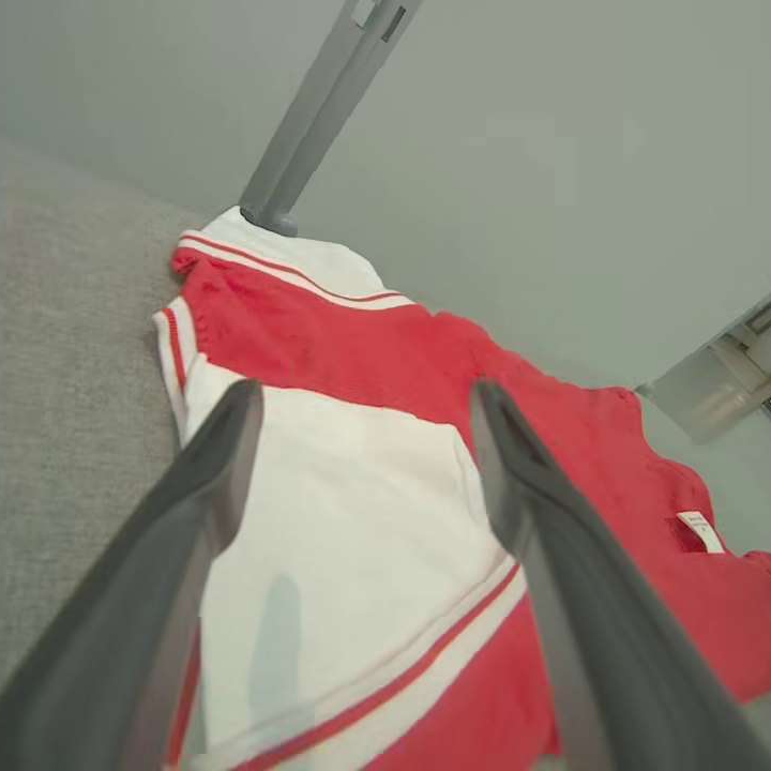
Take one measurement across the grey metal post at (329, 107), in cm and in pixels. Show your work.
Physical size ≈ 6.1 cm
Edges: (298, 90), (347, 117)
Size in pixels = √((347 - 298)² + (117 - 90)²) = 56 px
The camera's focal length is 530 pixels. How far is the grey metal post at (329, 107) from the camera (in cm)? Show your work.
Distance from the camera = focal length × physical size / size in pixels = 530 × 6.1 / 56 = 57.7 cm
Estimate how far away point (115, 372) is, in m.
0.183
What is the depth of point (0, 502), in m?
0.133
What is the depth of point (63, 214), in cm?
23.2
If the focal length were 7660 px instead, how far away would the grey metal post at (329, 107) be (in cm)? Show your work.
Distance from the camera = focal length × physical size / size in pixels = 7660 × 6.1 / 56 = 834.4 cm
